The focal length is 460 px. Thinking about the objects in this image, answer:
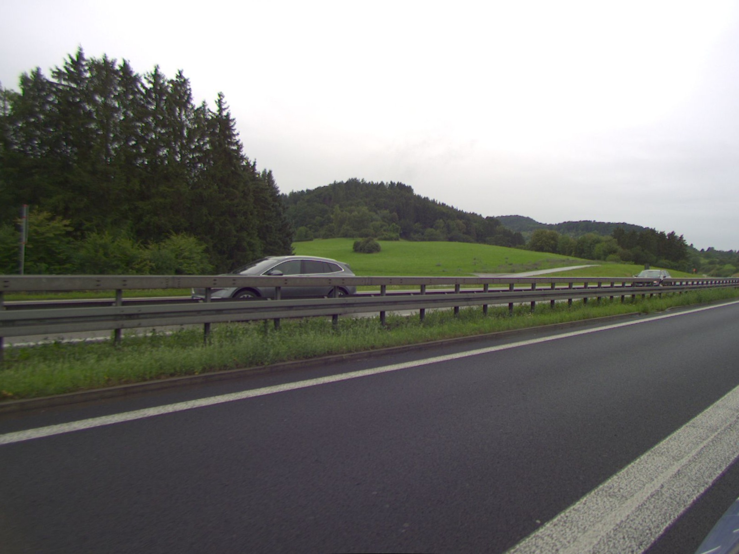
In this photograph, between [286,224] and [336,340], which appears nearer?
[336,340]

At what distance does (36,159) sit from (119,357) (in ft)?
147

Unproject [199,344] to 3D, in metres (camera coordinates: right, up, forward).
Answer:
(-2.62, -1.01, 7.17)

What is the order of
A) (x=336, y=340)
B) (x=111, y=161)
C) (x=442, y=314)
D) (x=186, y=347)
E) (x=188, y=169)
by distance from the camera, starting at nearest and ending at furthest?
(x=186, y=347)
(x=336, y=340)
(x=442, y=314)
(x=111, y=161)
(x=188, y=169)

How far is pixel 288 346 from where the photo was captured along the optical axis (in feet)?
25.5

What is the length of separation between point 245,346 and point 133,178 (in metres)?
41.6

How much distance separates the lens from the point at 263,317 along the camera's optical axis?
807 cm

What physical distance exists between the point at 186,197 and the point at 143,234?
508cm

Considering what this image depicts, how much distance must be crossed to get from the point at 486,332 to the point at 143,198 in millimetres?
42405

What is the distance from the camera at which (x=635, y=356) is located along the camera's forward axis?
8.09 meters

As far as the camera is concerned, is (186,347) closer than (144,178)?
Yes

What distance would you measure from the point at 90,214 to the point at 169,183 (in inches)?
305

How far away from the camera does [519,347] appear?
9052mm

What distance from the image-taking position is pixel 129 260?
107ft

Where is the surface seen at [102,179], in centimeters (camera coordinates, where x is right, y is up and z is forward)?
(-2433, 859, 4265)

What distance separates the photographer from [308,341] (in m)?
7.68

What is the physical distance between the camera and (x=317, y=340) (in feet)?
26.2

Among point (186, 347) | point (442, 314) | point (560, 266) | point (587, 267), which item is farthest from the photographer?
point (560, 266)

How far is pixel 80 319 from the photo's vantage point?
20.8 ft

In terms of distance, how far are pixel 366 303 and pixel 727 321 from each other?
1240cm

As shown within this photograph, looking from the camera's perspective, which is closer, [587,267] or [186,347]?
[186,347]

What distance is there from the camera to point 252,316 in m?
7.86

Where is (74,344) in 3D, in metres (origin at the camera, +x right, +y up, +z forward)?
(-4.36, -0.96, 6.94)
